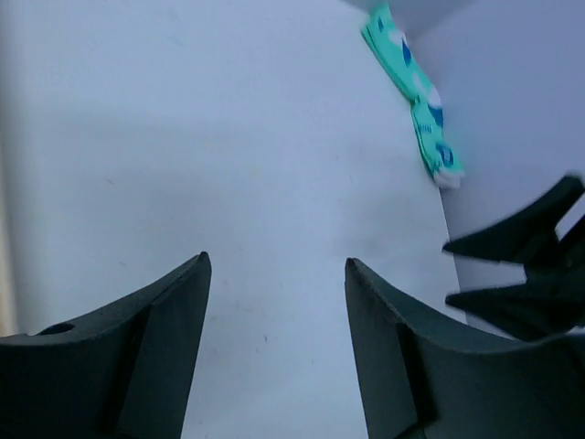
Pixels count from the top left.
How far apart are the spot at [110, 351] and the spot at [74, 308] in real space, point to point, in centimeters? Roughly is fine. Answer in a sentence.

From the spot at [110, 351] to the spot at [74, 308] it is 26 centimeters.

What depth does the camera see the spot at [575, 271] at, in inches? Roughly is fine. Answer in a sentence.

Measured from the camera, the spot at [575, 271] is 10 inches away.

